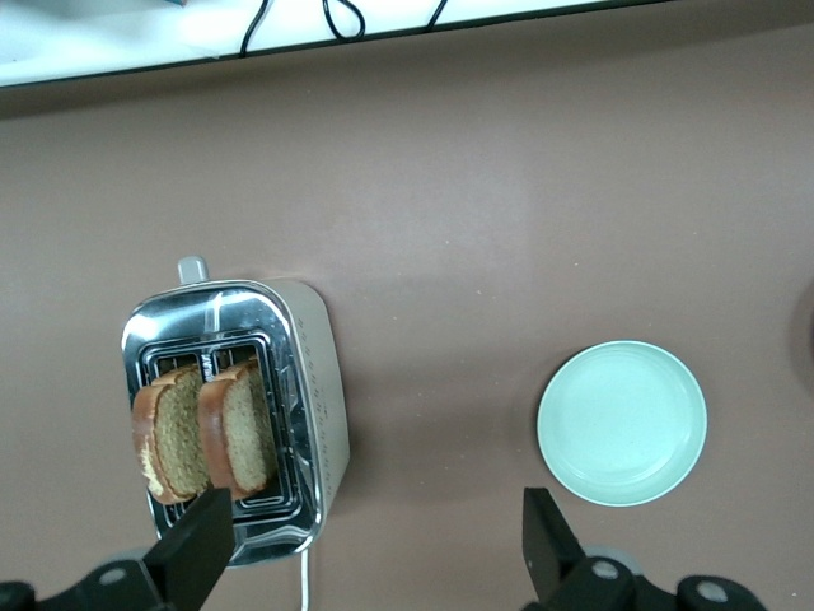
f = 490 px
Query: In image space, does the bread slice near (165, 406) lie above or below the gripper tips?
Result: Above.
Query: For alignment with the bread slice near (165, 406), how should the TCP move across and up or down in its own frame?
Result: Left 187mm, then down 35mm.
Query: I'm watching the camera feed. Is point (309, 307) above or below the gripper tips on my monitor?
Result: Above.
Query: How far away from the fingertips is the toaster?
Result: 299mm.
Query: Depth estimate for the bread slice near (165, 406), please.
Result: 394mm.
